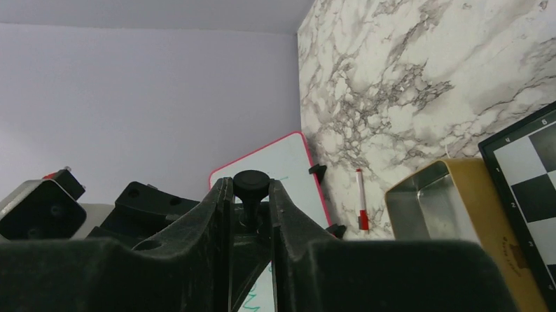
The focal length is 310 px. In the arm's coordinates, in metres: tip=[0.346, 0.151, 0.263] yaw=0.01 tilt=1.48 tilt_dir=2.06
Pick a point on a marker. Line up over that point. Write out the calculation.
Marker: pixel (363, 220)
Where the gripper would land: right of the image
Offset right in the image ≈ -0.347 m
Offset up in the image ≈ -0.030 m
Image right, in the arm's axes = (cos(yaw), sin(yaw)) = (cos(0.01), sin(0.01)) = (1.000, 0.010)
Image up, in the arm's axes = (-sin(yaw), cos(yaw)) = (-0.010, 1.000)
Move = offset right × image right + offset up × image up = -0.347 × (1.000, 0.010) + (-0.030) × (-0.010, 1.000) = (-0.347, -0.033) m
Goal = tip + move = (0.346, 0.151) + (-0.347, -0.033) = (-0.001, 0.118) m
Distance to move = √((-0.347)² + (-0.033)²) = 0.349 m
Lined up to begin with (within 0.02 m)? 0.349 ≥ 0.02, so no
